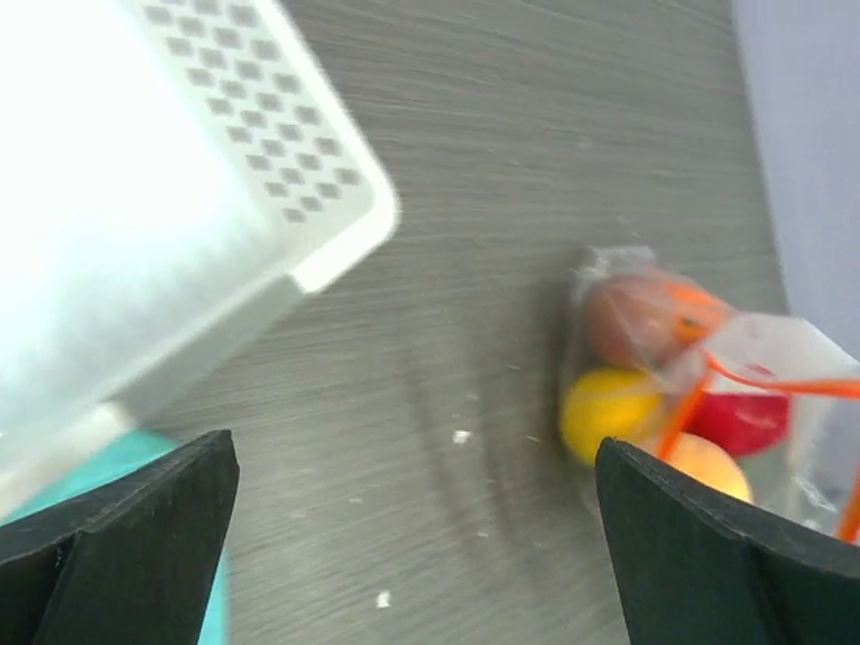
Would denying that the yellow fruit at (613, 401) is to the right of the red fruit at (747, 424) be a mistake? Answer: no
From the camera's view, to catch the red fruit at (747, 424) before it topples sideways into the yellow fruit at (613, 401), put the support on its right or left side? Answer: left
